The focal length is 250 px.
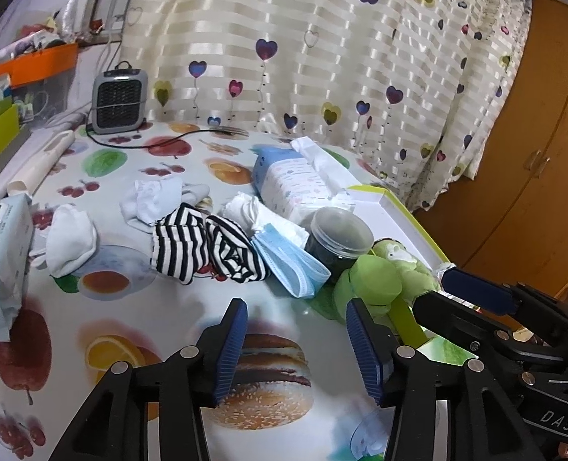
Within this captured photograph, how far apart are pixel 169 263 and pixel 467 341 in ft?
0.67

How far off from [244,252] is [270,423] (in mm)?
152

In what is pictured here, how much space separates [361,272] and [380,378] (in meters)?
0.15

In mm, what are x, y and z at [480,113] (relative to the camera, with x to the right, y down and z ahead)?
(773, -484, 668)

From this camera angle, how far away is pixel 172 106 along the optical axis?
546 mm

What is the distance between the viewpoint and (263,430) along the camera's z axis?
0.447 ft

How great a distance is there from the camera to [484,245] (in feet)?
2.56

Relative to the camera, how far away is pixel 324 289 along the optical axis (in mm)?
258

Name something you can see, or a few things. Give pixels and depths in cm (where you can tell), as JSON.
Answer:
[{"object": "dark lidded jar", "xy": [338, 237], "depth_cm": 23.7}, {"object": "green plush toy", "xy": [416, 280], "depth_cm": 21.9}, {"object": "striped cloth", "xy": [204, 245], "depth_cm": 21.8}, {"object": "blue face mask", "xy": [292, 263], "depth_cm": 21.7}, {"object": "white sock", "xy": [70, 241]}, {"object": "fruit-printed tabletop", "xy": [144, 289], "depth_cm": 19.5}]

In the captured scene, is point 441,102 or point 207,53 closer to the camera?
point 207,53

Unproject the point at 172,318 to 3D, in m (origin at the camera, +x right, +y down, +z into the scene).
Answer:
(-0.095, 0.074, 0.185)

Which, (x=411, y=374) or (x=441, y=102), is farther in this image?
(x=441, y=102)

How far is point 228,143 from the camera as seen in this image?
474 mm

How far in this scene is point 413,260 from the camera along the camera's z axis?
0.26 m

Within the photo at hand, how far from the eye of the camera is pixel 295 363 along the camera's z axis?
18.7 cm

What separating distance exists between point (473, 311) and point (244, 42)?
0.71 metres

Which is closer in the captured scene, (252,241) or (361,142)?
(252,241)

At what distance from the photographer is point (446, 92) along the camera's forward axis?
684 millimetres
